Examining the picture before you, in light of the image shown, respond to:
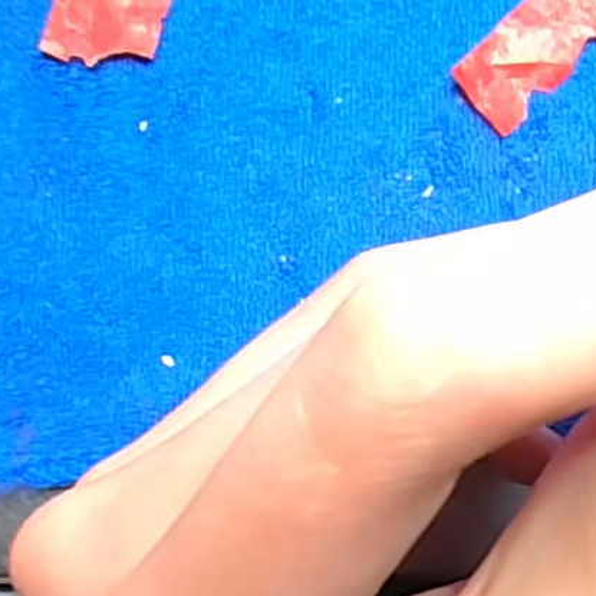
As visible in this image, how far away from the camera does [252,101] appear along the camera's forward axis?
15.8 cm

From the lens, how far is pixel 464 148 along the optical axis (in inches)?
6.06

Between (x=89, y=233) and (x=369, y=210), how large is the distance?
0.171 ft

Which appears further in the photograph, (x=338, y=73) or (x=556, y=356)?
(x=338, y=73)

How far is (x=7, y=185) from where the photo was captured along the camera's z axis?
0.526 ft

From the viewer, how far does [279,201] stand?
15.6cm

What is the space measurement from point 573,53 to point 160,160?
0.08 metres

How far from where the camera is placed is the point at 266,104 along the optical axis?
0.16m

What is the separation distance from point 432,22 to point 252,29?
3.3 centimetres

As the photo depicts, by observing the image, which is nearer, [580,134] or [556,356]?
[556,356]

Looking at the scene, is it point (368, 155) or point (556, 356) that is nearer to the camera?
point (556, 356)

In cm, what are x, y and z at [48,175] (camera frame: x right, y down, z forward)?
(-4.6, -2.2, 15.9)

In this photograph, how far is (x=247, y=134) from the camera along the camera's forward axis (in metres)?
0.16

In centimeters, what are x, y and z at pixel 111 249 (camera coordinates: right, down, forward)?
(-3.4, -0.9, 15.7)

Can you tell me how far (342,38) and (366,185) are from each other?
0.090 ft

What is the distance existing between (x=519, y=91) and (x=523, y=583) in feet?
0.30

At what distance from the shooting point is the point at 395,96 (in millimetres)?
156

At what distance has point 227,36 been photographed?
0.16 metres

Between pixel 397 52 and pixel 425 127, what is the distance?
1.5cm

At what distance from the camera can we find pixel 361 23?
0.518ft

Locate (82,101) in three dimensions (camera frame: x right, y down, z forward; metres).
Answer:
(-0.039, -0.035, 0.159)
